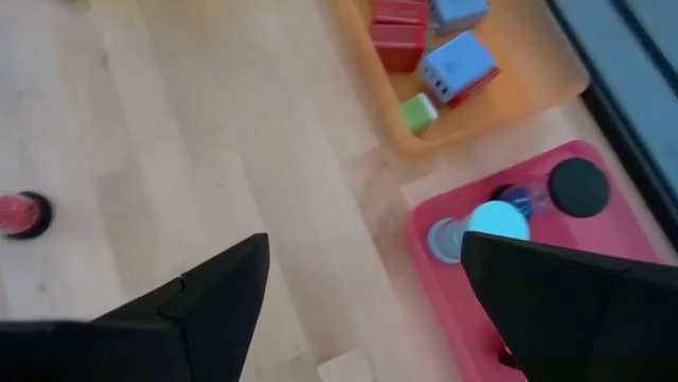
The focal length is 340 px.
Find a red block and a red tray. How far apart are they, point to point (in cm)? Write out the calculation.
Red block: at (398, 40), depth ≈ 34.0 cm
Red tray: at (608, 233), depth ≈ 31.6 cm
Gap in the image plane ≈ 26.9 cm
Depth gap = 34.0 - 31.6 = 2.4 cm
Total distance = sqrt(gap in the image plane^2 + depth gap^2) = sqrt(26.9^2 + 2.4^2) = 27.0 cm
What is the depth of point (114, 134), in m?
0.348
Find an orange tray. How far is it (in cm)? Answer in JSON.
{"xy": [542, 79], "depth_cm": 36.5}
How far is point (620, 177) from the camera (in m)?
0.372
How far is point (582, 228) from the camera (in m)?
0.344
